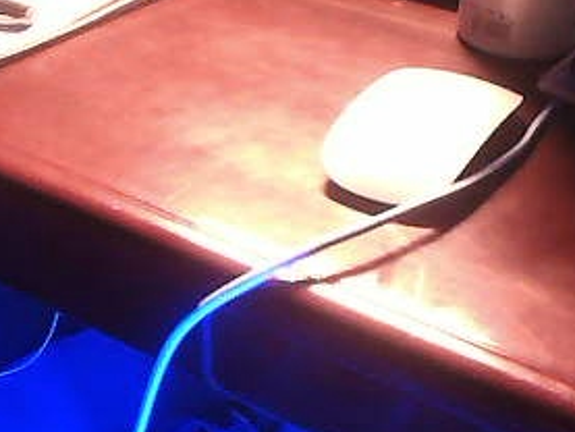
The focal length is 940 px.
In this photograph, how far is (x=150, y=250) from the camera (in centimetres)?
34.7

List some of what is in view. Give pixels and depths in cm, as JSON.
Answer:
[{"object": "white mouse", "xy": [416, 133], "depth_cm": 38.0}]

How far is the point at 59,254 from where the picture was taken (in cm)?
37.5

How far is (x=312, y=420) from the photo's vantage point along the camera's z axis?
0.334 meters

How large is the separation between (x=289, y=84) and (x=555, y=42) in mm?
136

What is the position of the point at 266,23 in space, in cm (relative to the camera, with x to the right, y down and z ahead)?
(-1.1, -10.1, 50.4)

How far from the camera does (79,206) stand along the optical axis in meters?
0.362

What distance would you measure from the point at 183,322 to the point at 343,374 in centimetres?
5.9

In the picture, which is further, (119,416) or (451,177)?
(119,416)

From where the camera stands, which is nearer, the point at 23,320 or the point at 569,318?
the point at 569,318

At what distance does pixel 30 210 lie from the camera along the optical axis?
0.375 meters

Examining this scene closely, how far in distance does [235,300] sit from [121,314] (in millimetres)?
60

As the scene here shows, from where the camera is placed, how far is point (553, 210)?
0.363 m

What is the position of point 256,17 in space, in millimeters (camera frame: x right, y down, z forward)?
(-17, -106, 512)

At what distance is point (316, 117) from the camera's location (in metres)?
0.422

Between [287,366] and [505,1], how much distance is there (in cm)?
23.1

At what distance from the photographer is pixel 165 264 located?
1.133 feet

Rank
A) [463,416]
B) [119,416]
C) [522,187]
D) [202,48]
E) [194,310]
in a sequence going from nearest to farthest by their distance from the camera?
[463,416] → [194,310] → [522,187] → [202,48] → [119,416]
